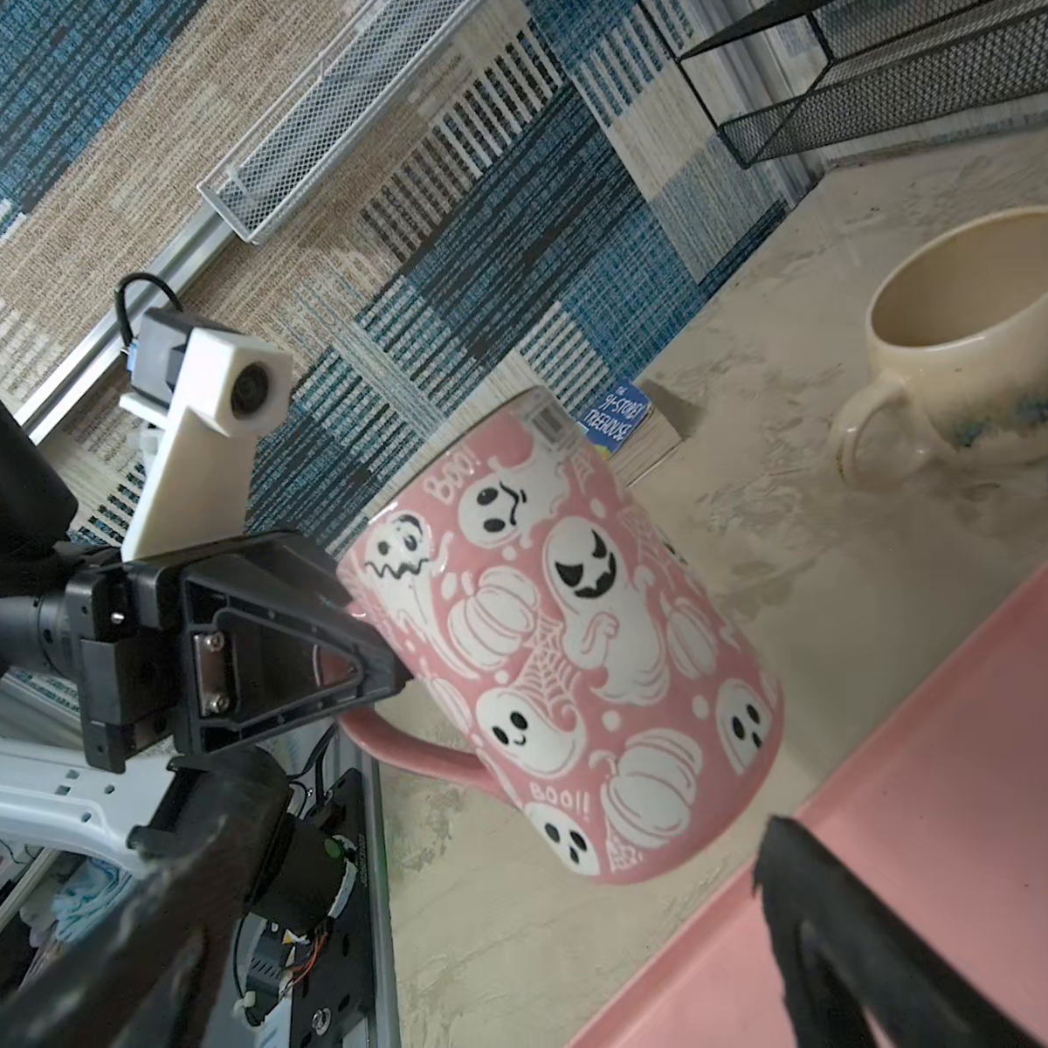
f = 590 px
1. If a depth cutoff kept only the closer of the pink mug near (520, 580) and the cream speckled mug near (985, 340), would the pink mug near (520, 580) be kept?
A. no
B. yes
B
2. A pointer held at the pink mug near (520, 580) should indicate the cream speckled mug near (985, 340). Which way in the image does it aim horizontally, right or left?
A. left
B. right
B
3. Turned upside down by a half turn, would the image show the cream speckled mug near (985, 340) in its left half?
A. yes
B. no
A
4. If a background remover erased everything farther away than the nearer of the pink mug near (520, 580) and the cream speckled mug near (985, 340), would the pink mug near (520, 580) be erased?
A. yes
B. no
B
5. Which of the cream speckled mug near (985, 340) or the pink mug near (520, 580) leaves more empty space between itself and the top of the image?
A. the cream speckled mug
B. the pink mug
B
